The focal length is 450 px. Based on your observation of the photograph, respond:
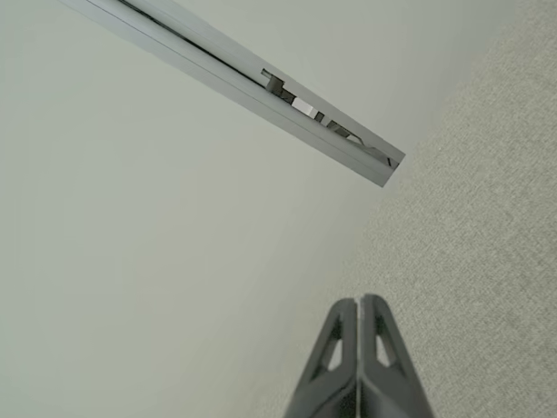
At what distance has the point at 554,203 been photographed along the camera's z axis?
198 mm

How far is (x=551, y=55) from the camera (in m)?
0.271

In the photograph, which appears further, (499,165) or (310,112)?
(310,112)

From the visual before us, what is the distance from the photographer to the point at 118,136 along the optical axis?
2.311ft

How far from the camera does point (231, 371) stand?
864 mm

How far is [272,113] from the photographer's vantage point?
0.685 metres

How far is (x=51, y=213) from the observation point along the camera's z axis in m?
0.744

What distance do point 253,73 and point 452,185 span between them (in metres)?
0.434

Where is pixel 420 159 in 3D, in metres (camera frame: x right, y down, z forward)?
(0.123, -0.044, 0.385)

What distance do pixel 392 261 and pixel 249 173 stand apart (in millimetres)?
427

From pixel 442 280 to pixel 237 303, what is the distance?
59.4 centimetres

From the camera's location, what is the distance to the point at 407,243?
32.3cm

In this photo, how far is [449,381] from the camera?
7.77 inches

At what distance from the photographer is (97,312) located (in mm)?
810

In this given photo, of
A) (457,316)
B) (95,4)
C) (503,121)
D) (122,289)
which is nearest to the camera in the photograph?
(457,316)

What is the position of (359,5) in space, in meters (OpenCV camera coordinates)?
(0.109, -0.270, 0.627)

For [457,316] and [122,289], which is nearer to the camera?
[457,316]

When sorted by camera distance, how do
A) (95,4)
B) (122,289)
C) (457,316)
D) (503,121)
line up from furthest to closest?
(122,289)
(95,4)
(503,121)
(457,316)

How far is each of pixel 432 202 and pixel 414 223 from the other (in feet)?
0.068

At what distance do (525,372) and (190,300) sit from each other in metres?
0.699

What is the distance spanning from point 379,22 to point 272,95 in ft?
0.589

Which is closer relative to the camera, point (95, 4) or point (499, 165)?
point (499, 165)

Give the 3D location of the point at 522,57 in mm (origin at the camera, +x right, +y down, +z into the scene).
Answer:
(169, -107, 304)
